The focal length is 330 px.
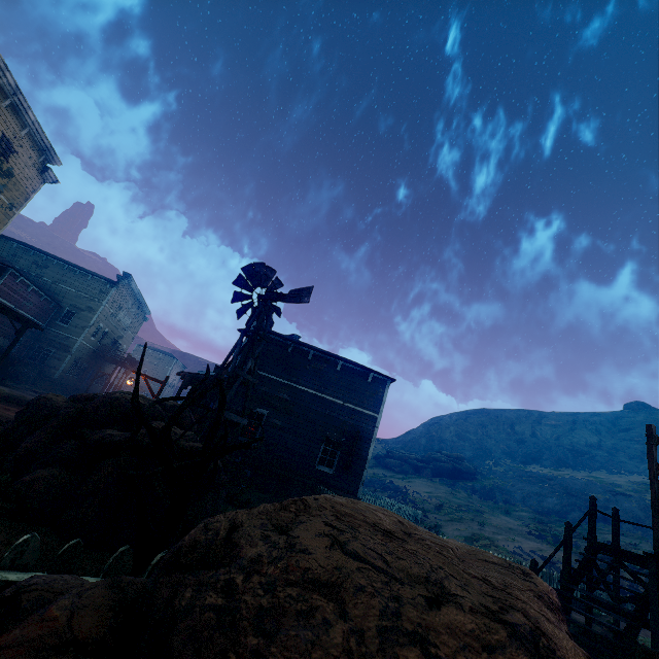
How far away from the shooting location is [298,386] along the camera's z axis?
16938 mm

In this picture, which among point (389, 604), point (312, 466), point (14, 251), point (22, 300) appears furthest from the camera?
point (14, 251)

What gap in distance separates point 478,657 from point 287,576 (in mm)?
487

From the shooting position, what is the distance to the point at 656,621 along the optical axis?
264 inches

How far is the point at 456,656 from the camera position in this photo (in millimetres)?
771

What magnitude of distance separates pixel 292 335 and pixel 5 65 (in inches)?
1002

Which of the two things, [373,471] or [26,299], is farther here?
[373,471]

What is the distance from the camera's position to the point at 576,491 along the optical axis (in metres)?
42.0

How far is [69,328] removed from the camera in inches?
1196

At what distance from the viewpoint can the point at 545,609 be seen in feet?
3.66

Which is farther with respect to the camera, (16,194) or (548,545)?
(548,545)

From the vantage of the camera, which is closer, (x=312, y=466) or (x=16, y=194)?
(x=312, y=466)

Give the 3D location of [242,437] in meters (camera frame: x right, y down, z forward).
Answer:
(-4.16, 5.14, 15.75)

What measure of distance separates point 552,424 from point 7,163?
8197cm

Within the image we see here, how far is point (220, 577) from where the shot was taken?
0.85 m

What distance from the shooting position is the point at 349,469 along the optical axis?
52.7 feet

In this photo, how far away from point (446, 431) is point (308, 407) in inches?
2377

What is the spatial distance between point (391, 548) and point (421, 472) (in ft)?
179

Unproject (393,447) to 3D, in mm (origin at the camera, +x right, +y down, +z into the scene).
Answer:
(12976, 23772, 66438)

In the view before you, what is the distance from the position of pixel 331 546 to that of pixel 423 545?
47 centimetres

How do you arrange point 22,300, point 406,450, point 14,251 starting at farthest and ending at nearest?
point 406,450 > point 14,251 > point 22,300

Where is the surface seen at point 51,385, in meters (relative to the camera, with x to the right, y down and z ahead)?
(-24.69, 4.99, 29.31)

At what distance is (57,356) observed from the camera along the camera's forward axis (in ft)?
96.9
